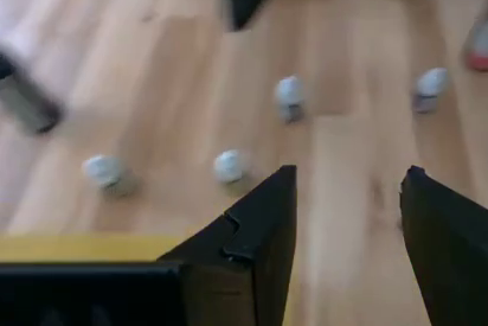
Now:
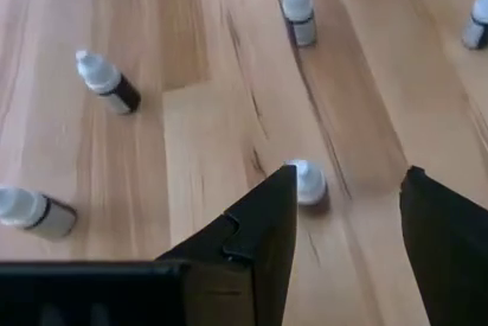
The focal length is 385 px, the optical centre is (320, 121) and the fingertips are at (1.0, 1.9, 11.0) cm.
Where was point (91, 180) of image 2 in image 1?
[260, 163]
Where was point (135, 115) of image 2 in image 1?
[295, 127]
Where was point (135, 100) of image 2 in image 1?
[298, 115]
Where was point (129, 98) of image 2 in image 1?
[294, 113]
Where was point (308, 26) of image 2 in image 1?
[432, 101]
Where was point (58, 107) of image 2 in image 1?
[243, 103]
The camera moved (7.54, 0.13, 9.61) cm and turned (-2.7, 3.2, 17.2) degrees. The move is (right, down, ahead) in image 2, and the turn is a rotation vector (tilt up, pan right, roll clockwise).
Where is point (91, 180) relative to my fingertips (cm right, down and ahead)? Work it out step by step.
In image 1: (260, 163)
Lens distortion: small
With the camera's turn undone = (260, 163) rotated by (2.7, -3.2, -17.2) degrees = (251, 164)
Parallax in x = 251 − 91 = 160 px
Pixels from centre = 251 − 320 = -69 px
Depth = (focal length × move right − pixels from centre × move ahead) ÷ parallax = (385 × 7.54 − (-69) × 9.61) ÷ 160 = (2902.9 − (-663.09)) ÷ 160 = 3565.99 ÷ 160 = 22.3 cm
Right of the camera = (x − centre x) × depth ÷ focal length = (91 − 320) × 22.3 ÷ 385 = -13.3 cm
Down from the camera = (y − centre y) × depth ÷ focal length = (180 − 121) × 22.3 ÷ 385 = 3.4 cm
From the fingertips = (right, down, depth) − fingertips = (-13.3, 3.4, 22.3) − (1.0, 1.9, 11.0) = (-14.3, 1.5, 11.3) cm
Would closing now pinch that exact spot? no
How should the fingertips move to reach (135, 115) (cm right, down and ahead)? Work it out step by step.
In image 1: (295, 127)
Lens distortion: small
With the camera's turn undone = (295, 127) rotated by (2.7, -3.2, -17.2) degrees = (274, 119)
Parallax in x = 274 − 135 = 139 px
Pixels from centre = 274 − 320 = -46 px
Depth = (focal length × move right − pixels from centre × move ahead) ÷ parallax = (385 × 7.54 − (-46) × 9.61) ÷ 139 = (2902.9 − (-442.06)) ÷ 139 = 3344.96 ÷ 139 = 24.1 cm
Right of the camera = (x − centre x) × depth ÷ focal length = (135 − 320) × 24.1 ÷ 385 = -11.6 cm
Down from the camera = (y − centre y) × depth ÷ focal length = (115 − 121) × 24.1 ÷ 385 = -0.4 cm
From the fingertips = (right, down, depth) − fingertips = (-11.6, -0.4, 24.1) − (1.0, 1.9, 11.0) = (-12.6, -2.3, 13.1) cm
Would closing now pinch that exact spot? no
